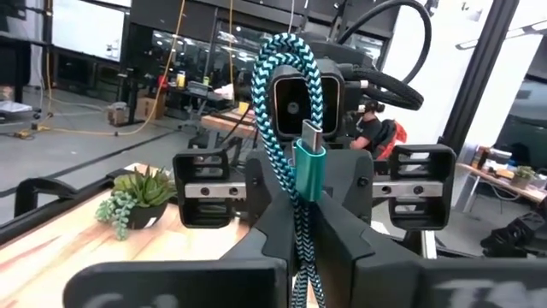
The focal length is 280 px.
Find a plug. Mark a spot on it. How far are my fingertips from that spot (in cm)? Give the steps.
Where the fingertips would meet: pixel (301, 205), depth ~ 11.0 cm
Plug: pixel (308, 149), depth ~ 9.2 cm
Forward = object depth - fingertip depth = 9.2 - 11.0 = -1.8 cm
Right of the fingertips ~ 0.1 cm
Down from the fingertips ~ -2.2 cm
Distance = sqrt(forward**2 + right**2 + down**2) = sqrt((-1.8)**2 + 0.1**2 + (-2.2)**2) = 2.8 cm
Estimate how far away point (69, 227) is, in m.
0.467
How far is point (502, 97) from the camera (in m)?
3.557
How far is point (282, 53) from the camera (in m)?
0.094
